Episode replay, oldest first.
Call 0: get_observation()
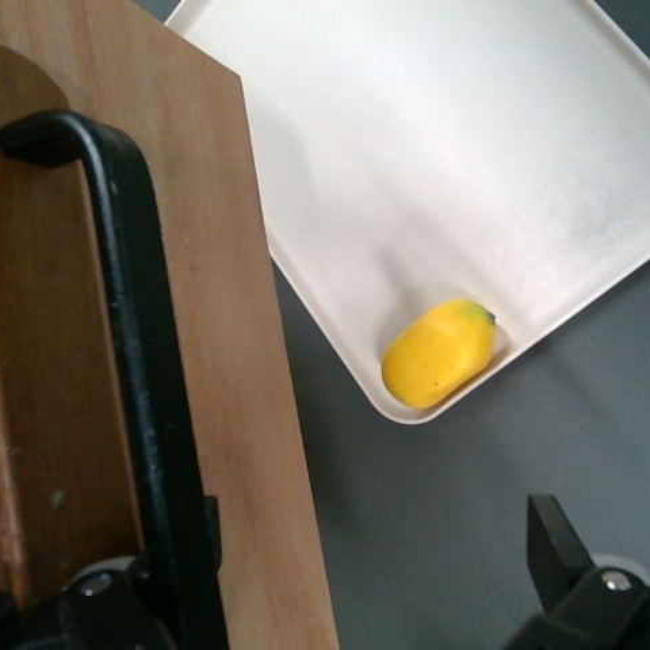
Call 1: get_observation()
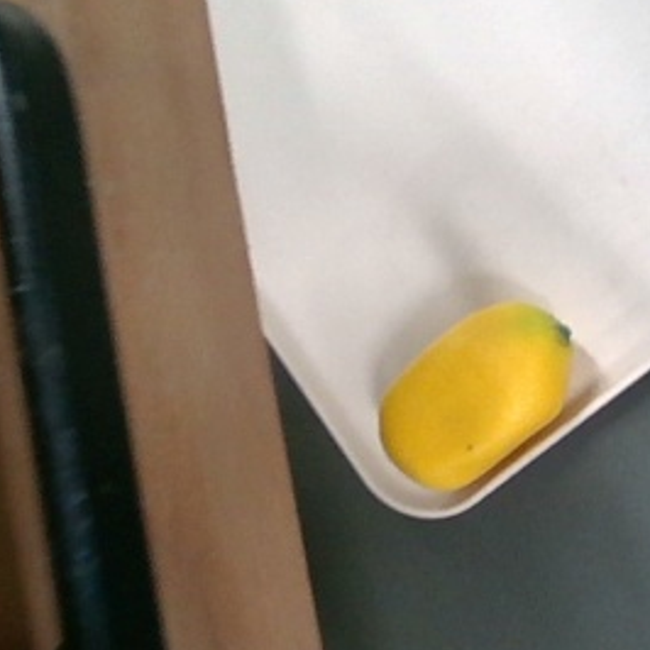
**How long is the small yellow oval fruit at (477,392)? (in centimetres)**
Roughly 7.9 centimeters at its longest.

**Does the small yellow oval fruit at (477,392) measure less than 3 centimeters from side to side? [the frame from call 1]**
no

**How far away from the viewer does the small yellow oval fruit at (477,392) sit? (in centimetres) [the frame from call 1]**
Roughly 32.9 centimeters.

